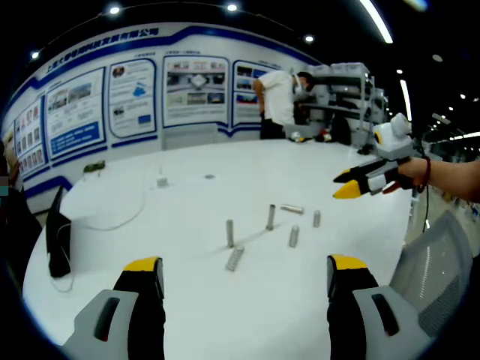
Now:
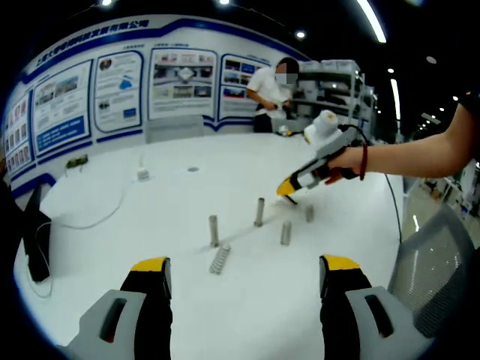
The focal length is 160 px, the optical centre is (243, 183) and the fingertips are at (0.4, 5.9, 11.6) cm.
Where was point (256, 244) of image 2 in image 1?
[267, 245]
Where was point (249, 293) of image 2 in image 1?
[259, 289]
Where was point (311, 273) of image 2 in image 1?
[320, 273]
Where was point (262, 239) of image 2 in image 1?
[272, 241]
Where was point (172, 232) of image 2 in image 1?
[191, 235]
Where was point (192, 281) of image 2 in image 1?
[209, 278]
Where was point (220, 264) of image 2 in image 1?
[234, 263]
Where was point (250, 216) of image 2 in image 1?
[262, 220]
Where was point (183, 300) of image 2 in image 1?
[200, 295]
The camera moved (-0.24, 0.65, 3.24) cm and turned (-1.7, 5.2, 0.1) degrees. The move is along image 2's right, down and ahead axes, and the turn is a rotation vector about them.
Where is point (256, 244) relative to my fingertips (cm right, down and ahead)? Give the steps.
Match in image 1: (267, 245)
Lens distortion: small
With the camera's turn undone = (267, 245) rotated by (1.7, -5.2, -0.1) degrees = (252, 239)
Shift in y = 239 - 244 = -5 px, too small to triangulate
Depth by eye: about 25.3 cm
Right of the camera: about 2.2 cm
Down from the camera: about 10.1 cm
From the fingertips = (right, down, depth) - fingertips = (2.2, 10.1, 25.3) - (0.4, 5.9, 11.6) = (1.8, 4.2, 13.7) cm
Between the fingers? no
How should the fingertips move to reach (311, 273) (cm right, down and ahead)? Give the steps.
Match in image 1: (320, 273)
Lens distortion: too large to triangulate
Depth by eye: about 19.7 cm
Right of the camera: about 10.3 cm
Down from the camera: about 13.5 cm
From the fingertips = (right, down, depth) - fingertips = (10.3, 13.5, 19.7) - (0.4, 5.9, 11.6) = (9.9, 7.6, 8.1) cm
Between the fingers? no
